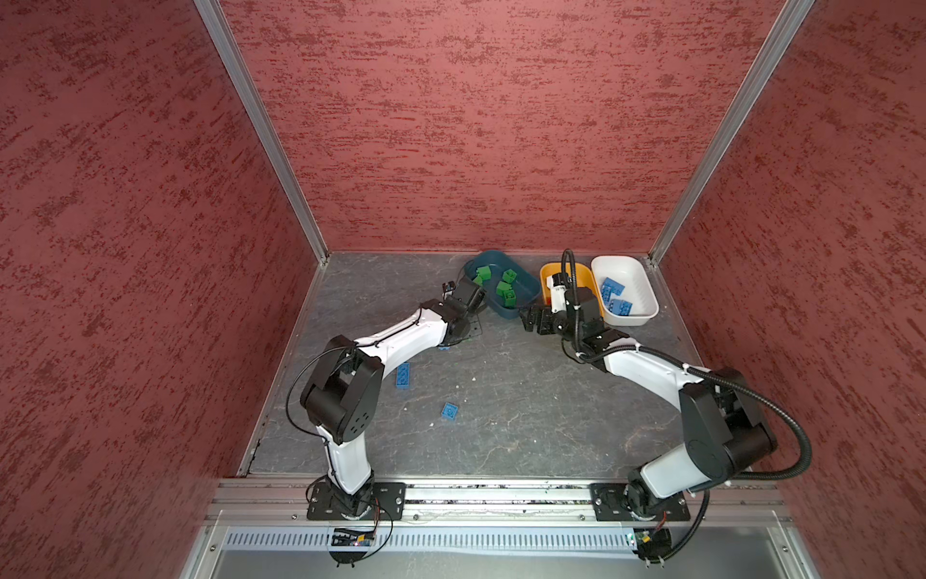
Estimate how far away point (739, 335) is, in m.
0.895
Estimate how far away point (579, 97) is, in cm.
85.2
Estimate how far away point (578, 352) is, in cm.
67.9
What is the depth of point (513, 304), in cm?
108.2
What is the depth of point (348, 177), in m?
1.039
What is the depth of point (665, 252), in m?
1.224
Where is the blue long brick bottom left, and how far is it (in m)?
(449, 410), 0.875 m
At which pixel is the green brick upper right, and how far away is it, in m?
(503, 288), 1.106 m
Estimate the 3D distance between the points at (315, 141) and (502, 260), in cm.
64.1
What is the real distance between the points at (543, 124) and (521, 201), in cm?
24.8
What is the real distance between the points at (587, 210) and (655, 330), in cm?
42.1
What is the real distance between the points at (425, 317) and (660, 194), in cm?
86.9
